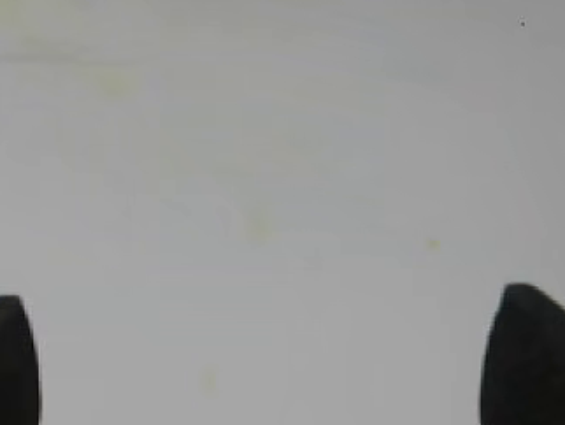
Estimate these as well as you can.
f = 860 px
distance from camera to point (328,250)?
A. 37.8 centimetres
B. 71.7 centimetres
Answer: A
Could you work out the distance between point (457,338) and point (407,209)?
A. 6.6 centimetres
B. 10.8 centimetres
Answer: A
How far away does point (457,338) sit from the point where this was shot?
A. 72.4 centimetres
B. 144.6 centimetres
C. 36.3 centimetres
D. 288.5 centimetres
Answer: C
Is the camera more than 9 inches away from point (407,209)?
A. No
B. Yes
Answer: B
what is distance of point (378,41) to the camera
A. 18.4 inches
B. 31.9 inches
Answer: A
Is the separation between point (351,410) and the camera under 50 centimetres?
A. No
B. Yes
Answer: B
